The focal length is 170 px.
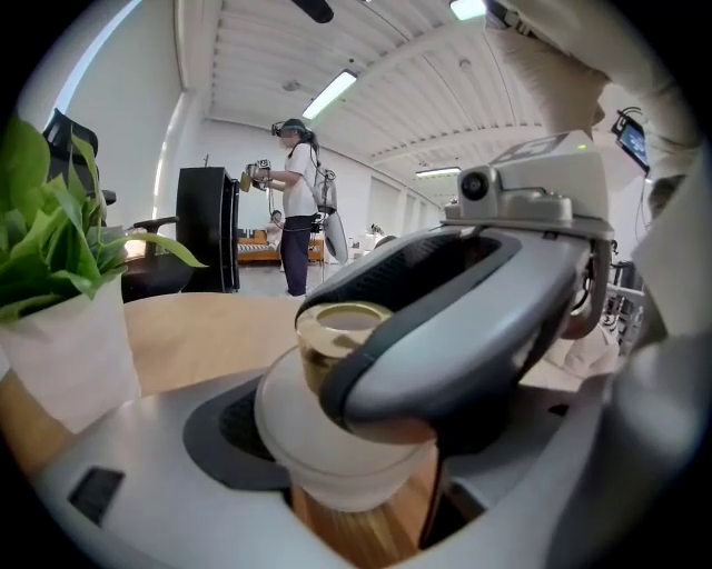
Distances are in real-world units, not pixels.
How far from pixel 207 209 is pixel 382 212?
503.3cm

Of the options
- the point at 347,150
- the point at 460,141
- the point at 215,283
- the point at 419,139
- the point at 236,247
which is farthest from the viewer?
the point at 347,150

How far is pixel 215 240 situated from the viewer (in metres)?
1.06

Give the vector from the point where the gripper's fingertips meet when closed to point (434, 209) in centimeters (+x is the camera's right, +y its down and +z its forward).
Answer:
(279.8, -277.0, 540.8)

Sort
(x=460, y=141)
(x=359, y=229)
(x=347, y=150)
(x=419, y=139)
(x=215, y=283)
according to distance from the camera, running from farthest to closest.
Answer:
(x=359, y=229)
(x=347, y=150)
(x=419, y=139)
(x=460, y=141)
(x=215, y=283)

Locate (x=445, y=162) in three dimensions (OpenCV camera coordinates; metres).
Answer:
(2.375, -3.270, 3.643)

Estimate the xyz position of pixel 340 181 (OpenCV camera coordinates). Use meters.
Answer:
(-0.425, -2.693, 4.011)

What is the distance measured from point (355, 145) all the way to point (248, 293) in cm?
426.7

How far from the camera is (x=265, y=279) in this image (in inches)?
85.10

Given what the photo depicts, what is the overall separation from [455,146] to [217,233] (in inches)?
180.26

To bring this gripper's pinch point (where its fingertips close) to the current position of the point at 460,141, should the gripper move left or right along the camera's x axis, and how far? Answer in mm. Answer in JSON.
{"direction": "right", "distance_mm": 2005}

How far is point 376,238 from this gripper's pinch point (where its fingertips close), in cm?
471.9

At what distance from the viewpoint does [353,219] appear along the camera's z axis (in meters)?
4.62

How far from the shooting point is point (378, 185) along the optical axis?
484.6cm

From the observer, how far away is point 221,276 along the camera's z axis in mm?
1169

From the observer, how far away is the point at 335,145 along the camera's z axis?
11.298 ft

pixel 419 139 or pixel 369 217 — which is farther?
pixel 369 217

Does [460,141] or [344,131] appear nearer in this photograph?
[460,141]

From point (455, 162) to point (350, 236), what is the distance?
3541 millimetres

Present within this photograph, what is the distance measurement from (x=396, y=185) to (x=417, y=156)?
5.045ft

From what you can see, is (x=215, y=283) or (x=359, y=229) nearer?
(x=215, y=283)

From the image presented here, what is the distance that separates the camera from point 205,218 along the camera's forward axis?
3.156 ft

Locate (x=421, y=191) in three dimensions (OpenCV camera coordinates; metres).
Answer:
(2.298, -3.332, 5.406)

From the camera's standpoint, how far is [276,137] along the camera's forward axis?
268.7 centimetres

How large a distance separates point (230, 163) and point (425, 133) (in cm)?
394.4

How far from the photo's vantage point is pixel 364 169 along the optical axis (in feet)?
14.23
